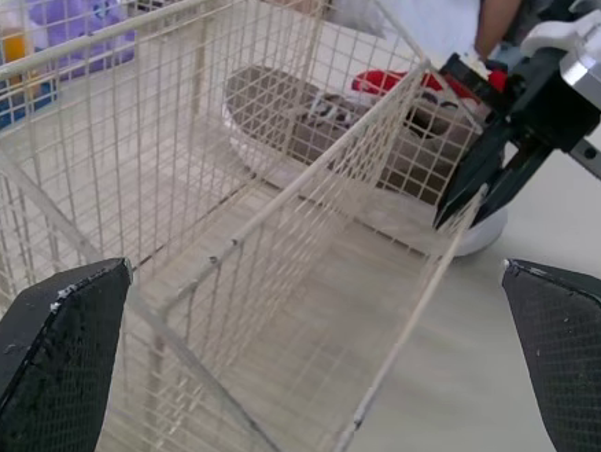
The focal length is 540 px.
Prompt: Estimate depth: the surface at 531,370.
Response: It's 9.3 centimeters away.

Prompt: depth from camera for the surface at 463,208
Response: About 31.8 centimeters.

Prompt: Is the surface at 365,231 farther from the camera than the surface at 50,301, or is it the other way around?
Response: It's the surface at 365,231.

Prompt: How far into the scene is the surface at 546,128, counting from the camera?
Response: Maybe 29.5 centimeters.

